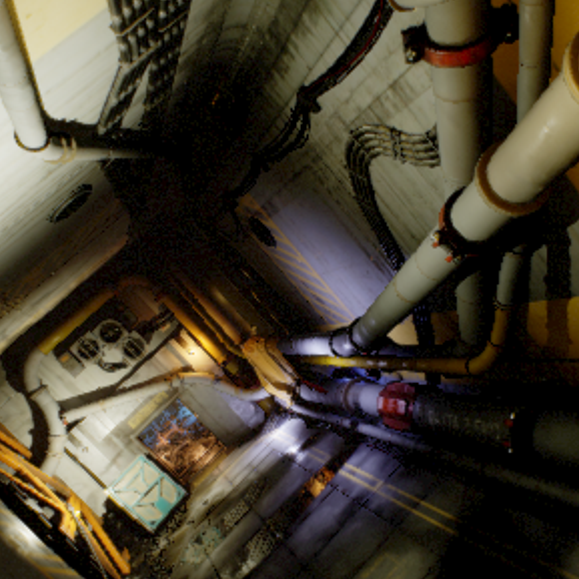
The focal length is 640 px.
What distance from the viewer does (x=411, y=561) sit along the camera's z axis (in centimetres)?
882

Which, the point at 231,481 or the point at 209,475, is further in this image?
the point at 209,475

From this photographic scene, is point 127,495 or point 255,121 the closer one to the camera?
point 255,121

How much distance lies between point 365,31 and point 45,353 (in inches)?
612

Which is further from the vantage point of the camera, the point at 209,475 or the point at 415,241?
the point at 209,475

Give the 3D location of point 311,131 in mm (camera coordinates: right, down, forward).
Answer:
(340, -2252, 9728)

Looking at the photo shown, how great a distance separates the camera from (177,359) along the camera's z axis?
20724 millimetres

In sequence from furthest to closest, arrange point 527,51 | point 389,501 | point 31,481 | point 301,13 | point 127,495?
point 127,495 → point 31,481 → point 389,501 → point 301,13 → point 527,51

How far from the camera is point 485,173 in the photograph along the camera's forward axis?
208 inches

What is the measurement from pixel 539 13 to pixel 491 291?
3.64m

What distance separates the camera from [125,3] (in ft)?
18.0

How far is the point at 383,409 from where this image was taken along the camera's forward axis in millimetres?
12500

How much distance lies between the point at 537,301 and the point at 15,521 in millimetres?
11241

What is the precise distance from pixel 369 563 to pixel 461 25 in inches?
302

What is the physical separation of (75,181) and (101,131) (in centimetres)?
179

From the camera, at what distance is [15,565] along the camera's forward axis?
11.2 meters

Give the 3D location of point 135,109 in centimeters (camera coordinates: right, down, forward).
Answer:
(-201, -230, 879)

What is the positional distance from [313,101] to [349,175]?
46.1 inches

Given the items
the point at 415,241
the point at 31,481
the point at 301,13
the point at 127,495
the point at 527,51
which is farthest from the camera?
the point at 127,495

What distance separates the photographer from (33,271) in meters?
12.7

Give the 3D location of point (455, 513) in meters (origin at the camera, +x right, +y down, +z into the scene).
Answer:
(2.45, 3.33, 9.05)

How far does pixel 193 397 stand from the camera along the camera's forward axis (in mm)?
21079

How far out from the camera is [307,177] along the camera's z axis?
10949mm
